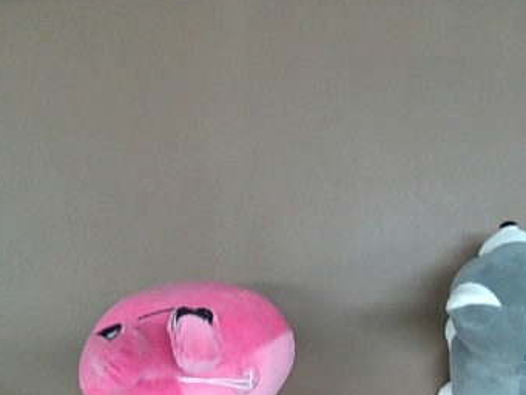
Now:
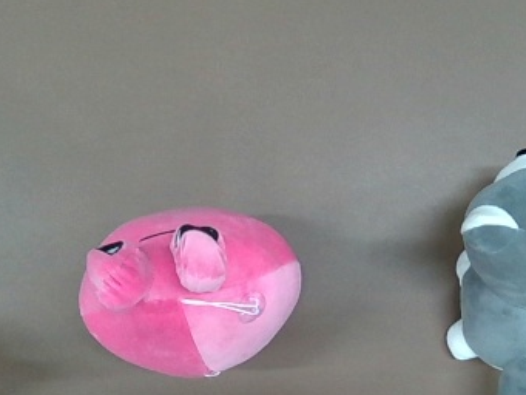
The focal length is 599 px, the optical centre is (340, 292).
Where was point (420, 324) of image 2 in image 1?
[411, 386]
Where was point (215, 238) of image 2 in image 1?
[209, 320]
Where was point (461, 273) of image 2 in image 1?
[450, 338]
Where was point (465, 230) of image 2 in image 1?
[449, 308]
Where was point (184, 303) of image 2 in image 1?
[181, 381]
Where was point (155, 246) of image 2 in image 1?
[152, 325]
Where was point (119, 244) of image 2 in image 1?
[118, 327]
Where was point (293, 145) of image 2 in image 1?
[286, 215]
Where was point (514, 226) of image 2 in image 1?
[497, 303]
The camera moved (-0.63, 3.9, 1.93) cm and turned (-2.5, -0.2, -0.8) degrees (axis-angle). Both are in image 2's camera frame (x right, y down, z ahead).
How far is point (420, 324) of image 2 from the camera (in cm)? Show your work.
Same point in image 1: (411, 386)
Lens distortion: small
Without the rotation = (411, 386) rotated by (2.5, 0.2, 0.8) degrees = (412, 360)
Parallax in y = 360 − 324 = 36 px
Pixels from centre = 360 − 292 = 68 px
Depth = (focal length × move down − pixels from centre × move ahead) / parallax = (599 × 3.9 − 68 × 1.93) / 36 = (2336.1 − 131.24) / 36 = 2204.86 / 36 = 61.2 cm
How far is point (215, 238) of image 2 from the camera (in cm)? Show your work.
Same point in image 1: (209, 320)
Lens distortion: small
Without the rotation = (209, 320) rotated by (2.5, 0.2, 0.8) degrees = (211, 292)
Parallax in y = 292 − 238 = 54 px
Pixels from centre = 292 − 292 = 0 px
Depth = (focal length × move down − pixels from centre × move ahead) / parallax = (599 × 3.9 − 0 × 1.93) / 54 = (2336.1 − 0) / 54 = 2336.1 / 54 = 43.3 cm
